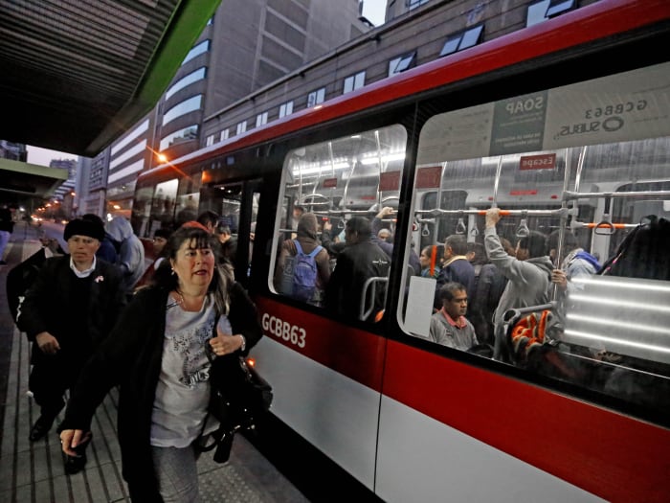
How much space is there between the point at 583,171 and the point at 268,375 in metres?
2.62

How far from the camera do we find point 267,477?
271 cm

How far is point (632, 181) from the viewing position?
1.57m

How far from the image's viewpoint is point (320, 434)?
101 inches

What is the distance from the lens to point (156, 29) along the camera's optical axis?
3.00m

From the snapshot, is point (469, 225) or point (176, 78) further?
point (176, 78)

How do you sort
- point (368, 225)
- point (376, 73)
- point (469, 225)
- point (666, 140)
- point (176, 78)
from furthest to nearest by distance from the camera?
point (176, 78) > point (376, 73) > point (368, 225) > point (469, 225) > point (666, 140)

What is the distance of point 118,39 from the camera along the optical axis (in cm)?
315

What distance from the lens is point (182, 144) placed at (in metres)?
38.0

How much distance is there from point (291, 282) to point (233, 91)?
128ft

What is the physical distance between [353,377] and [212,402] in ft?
2.90

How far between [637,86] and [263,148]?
2.67m

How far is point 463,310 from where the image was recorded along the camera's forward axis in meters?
1.93

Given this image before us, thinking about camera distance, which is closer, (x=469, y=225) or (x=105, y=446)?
(x=469, y=225)

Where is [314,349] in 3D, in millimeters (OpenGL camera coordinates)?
(-144, -682, -2637)

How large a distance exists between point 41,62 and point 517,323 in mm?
4535

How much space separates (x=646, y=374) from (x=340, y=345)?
1533 mm

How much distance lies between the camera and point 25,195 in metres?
12.9

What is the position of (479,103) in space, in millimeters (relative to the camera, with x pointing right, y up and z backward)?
(711, 728, -1865)

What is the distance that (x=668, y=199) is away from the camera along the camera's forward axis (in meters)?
1.53

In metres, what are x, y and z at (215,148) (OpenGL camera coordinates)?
(-1.41, 1.21, -4.46)

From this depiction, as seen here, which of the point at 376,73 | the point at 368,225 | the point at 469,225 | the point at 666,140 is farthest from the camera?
the point at 376,73

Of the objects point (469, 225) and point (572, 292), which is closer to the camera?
point (572, 292)
